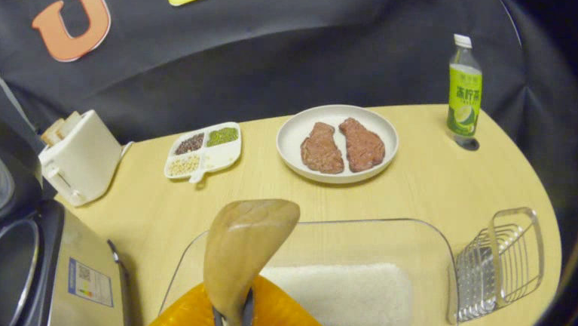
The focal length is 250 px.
depth reading for the wooden spoon located at (244,248): 8.6 centimeters
depth at the white toaster located at (80,155): 35.4 centimeters
depth of the plate located at (337,145): 41.5 centimeters
the rice cooker located at (62,291) distance from lens: 10.2 centimeters
